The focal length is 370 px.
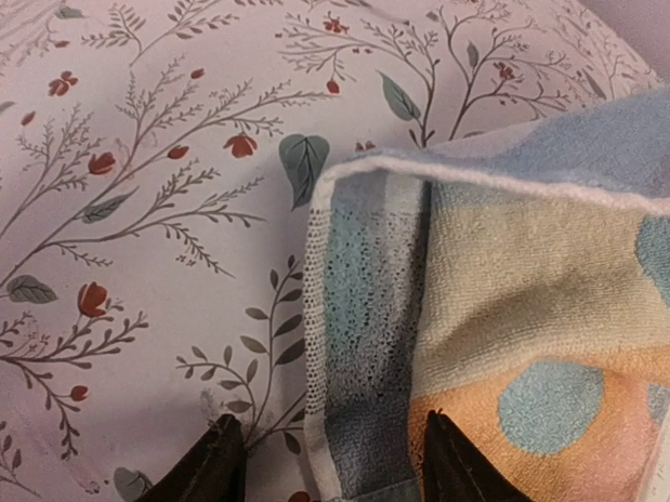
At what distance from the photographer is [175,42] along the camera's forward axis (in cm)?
14.9

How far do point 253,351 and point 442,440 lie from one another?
0.197 ft

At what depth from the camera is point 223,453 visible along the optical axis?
0.076 m

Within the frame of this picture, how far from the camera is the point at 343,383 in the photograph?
0.344ft

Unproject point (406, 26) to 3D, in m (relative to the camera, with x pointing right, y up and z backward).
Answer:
(0.042, 0.131, -0.186)

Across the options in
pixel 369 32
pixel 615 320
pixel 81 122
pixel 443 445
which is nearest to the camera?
pixel 443 445

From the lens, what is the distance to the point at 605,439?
0.330 feet

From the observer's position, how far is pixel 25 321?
9.3 centimetres

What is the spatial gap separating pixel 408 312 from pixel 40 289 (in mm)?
126

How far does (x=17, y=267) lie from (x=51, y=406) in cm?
5.1

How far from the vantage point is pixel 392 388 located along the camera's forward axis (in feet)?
0.352

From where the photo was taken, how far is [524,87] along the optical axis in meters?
0.190

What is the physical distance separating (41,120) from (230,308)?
0.123m

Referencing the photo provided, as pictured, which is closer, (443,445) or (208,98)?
(443,445)

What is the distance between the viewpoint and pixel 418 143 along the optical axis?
15.1cm

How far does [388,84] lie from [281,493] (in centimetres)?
17.1

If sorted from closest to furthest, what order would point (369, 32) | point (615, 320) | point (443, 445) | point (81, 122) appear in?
1. point (443, 445)
2. point (615, 320)
3. point (81, 122)
4. point (369, 32)

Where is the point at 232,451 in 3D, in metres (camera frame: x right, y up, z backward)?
(-0.026, -0.051, -0.083)

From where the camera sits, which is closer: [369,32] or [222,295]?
[222,295]

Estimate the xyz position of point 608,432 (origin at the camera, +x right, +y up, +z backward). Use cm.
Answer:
(10.4, -6.9, -10.2)

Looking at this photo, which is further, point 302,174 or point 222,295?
point 302,174

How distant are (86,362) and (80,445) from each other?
0.027 meters

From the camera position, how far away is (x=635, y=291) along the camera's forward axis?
10.3 centimetres
